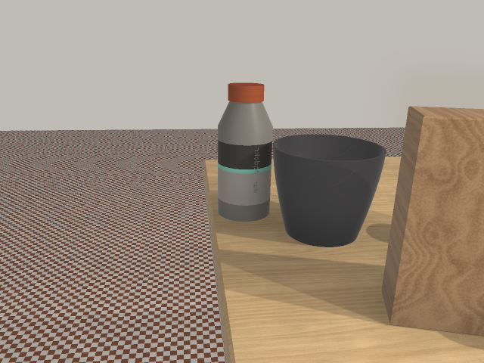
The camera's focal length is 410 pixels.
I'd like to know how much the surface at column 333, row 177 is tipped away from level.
83 deg
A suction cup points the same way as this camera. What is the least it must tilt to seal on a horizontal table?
71 deg
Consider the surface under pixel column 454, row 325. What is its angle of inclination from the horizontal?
90 deg
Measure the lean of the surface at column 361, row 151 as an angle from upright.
6 deg
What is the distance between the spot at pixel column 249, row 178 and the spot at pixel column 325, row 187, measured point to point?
8 cm
